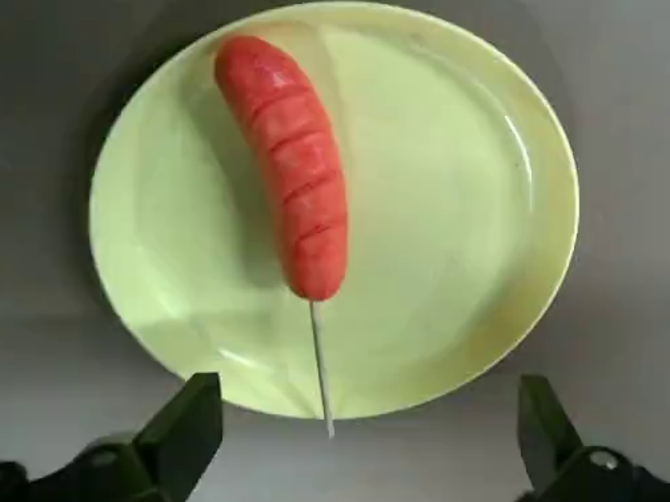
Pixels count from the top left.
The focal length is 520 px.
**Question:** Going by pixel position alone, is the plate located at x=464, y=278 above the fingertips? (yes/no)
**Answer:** Yes.

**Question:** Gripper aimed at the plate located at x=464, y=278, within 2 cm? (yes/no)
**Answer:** No.

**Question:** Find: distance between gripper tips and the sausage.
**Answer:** 7.5 cm.

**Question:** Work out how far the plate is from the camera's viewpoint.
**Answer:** 23.7 cm.

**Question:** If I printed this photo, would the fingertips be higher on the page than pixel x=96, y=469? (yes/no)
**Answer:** Yes.

